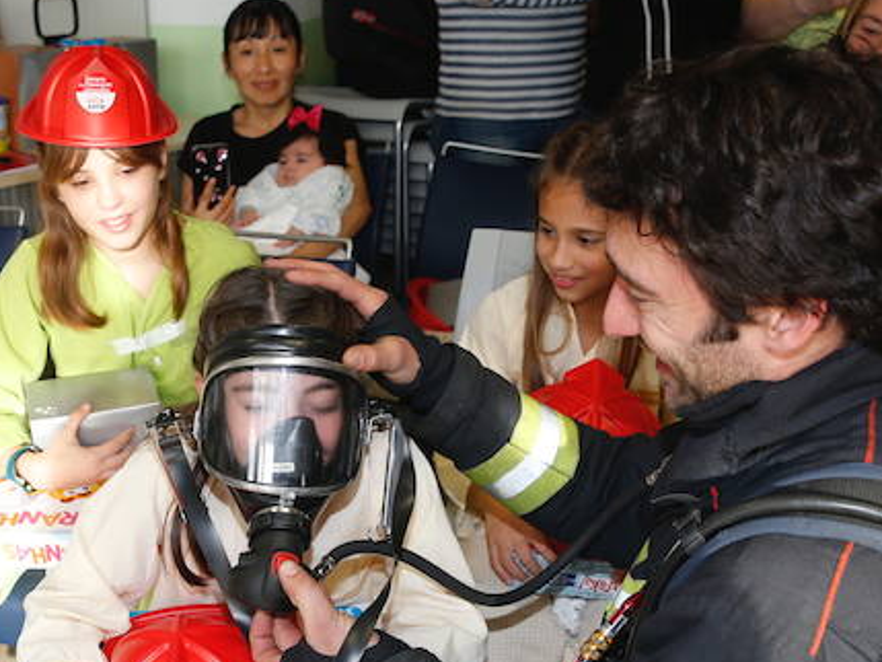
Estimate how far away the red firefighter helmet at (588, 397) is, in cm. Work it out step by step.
Endpoints: (559, 379), (658, 429)
Physical span ≈ 19.4 cm
Span in pixels = √((658 − 559)² + (429 − 379)²) = 111 px
Focal length ≈ 1150 px
Depth = focal length × physical span ÷ span in pixels = 1150 × 19.4 ÷ 111 = 201.0 cm
